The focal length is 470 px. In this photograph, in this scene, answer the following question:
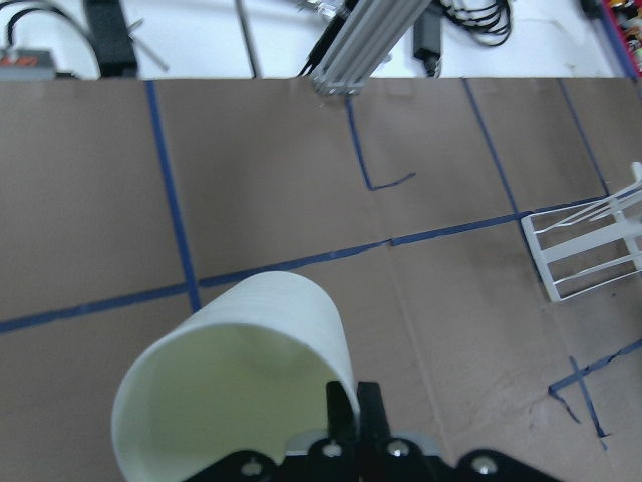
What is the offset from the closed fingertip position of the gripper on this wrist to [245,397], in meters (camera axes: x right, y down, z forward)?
(-0.046, 0.009, 0.039)

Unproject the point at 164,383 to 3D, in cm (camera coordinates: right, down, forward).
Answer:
(-5.9, 5.2, 17.1)

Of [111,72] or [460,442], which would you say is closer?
[460,442]

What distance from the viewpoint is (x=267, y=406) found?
202mm

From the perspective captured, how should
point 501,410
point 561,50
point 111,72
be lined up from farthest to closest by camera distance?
1. point 561,50
2. point 111,72
3. point 501,410

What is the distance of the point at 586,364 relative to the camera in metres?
0.699

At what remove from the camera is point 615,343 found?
0.746 metres

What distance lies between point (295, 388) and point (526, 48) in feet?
4.000

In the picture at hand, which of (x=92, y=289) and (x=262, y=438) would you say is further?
(x=92, y=289)

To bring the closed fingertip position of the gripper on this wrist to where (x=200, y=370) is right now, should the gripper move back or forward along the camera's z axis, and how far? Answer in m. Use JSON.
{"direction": "forward", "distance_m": 0.032}

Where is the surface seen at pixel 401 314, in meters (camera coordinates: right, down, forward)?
(0.100, 0.092, 0.594)

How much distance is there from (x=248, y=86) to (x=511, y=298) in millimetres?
483

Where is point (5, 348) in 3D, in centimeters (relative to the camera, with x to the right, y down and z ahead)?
(-27.6, 9.2, 40.2)

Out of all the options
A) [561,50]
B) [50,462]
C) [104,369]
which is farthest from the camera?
[561,50]

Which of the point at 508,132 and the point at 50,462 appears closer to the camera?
the point at 50,462

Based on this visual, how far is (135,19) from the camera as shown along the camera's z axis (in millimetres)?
693

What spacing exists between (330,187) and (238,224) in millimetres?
147

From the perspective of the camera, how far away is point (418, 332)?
593mm

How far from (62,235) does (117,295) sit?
3.22 inches

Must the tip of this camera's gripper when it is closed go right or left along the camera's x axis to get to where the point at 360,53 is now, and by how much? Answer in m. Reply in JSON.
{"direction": "right", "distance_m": 0.030}

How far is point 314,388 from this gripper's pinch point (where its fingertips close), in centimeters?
4.8

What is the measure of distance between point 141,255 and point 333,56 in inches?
12.08

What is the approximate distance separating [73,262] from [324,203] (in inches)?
11.89

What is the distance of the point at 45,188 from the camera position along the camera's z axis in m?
0.475

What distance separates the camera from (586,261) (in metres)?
0.804

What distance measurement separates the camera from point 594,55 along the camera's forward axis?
131.0cm

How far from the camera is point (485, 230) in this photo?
72.6cm
